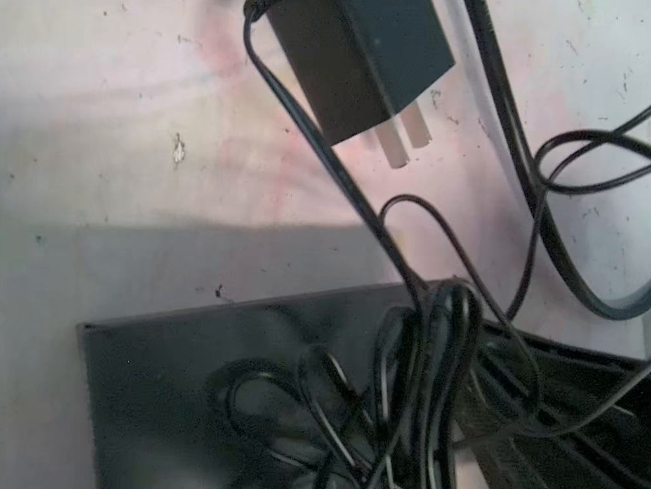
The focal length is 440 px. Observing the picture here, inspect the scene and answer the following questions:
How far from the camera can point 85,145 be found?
0.097 m

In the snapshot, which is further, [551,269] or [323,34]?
[551,269]

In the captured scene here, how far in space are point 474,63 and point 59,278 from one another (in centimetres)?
17.8

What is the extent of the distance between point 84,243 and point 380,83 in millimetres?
84

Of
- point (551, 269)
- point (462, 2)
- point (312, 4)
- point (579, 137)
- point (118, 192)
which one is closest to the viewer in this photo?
point (118, 192)

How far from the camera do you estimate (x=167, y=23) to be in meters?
0.115

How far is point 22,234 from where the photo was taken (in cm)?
8.5

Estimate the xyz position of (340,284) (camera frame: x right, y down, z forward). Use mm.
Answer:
(3, 13, 145)

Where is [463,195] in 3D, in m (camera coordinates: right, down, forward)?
(0.051, -0.016, 0.192)

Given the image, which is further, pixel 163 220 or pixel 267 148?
pixel 267 148

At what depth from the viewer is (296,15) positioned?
130 millimetres

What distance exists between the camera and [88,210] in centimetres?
9.6

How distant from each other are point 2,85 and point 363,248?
11.1cm

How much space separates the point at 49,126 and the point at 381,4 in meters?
0.088

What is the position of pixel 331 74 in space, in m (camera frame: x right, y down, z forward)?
(0.000, -0.043, 0.131)

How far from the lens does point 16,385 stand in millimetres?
80

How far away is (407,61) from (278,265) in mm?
61

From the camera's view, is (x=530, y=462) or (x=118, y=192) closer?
(x=118, y=192)

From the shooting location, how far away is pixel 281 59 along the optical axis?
13.8 centimetres

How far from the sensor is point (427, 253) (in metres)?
0.176

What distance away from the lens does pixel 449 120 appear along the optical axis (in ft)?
0.626

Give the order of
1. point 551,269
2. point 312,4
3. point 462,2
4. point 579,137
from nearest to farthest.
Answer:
point 312,4, point 462,2, point 551,269, point 579,137
